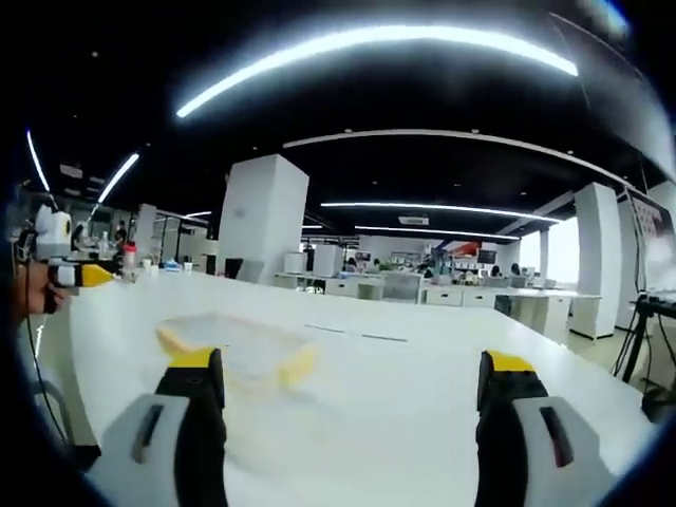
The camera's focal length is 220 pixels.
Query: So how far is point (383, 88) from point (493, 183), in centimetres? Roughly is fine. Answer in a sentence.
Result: Point (493, 183) lies at a distance from point (383, 88) of about 289 centimetres.
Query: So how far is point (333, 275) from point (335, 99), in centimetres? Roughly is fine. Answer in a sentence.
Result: Point (335, 99) lies at a distance from point (333, 275) of about 214 centimetres.
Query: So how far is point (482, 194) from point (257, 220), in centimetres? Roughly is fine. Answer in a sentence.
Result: Point (257, 220) lies at a distance from point (482, 194) of about 434 centimetres.
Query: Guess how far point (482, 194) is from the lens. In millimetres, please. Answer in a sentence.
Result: Point (482, 194) is at a depth of 4006 millimetres.
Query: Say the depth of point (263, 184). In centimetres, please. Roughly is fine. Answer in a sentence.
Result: Point (263, 184) is at a depth of 309 centimetres.
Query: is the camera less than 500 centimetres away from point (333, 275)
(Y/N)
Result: Y
